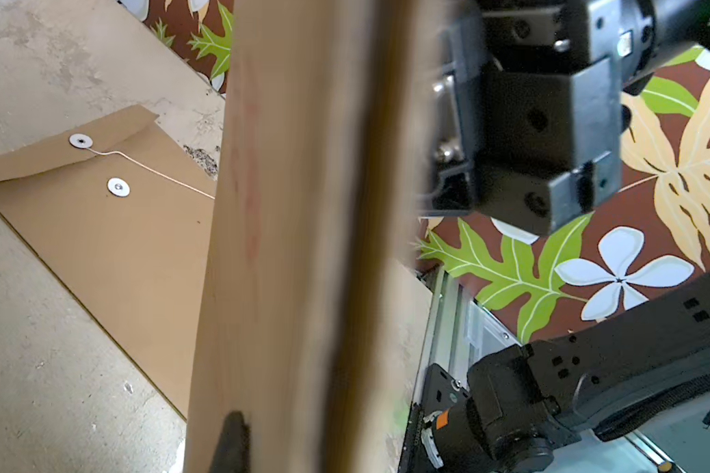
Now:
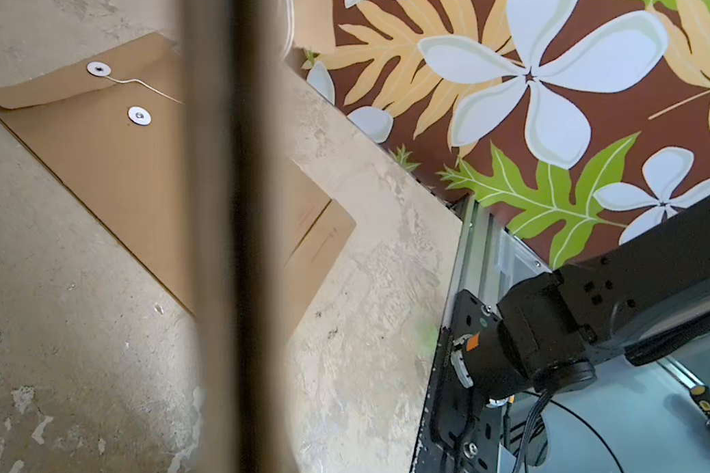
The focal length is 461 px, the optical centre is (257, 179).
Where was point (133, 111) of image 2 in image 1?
[112, 183]
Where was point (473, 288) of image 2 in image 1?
[443, 362]
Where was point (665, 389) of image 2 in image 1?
[633, 466]
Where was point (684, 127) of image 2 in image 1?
[633, 208]
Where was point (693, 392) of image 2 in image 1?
[661, 469]
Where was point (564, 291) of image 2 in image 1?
[533, 364]
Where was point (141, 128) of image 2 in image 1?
[119, 199]
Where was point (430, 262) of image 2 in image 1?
[401, 336]
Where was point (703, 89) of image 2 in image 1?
[647, 175]
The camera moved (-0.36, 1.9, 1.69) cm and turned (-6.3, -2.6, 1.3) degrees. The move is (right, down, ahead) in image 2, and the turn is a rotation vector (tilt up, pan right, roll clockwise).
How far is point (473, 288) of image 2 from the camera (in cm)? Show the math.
In image 1: (443, 362)
Lens distortion: small, but non-square pixels can throw off triangulation
Estimated depth ≈ 59.8 cm
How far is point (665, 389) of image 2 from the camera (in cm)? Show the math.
In image 1: (633, 466)
Lens distortion: small, but non-square pixels can throw off triangulation
Estimated depth ≈ 67.3 cm
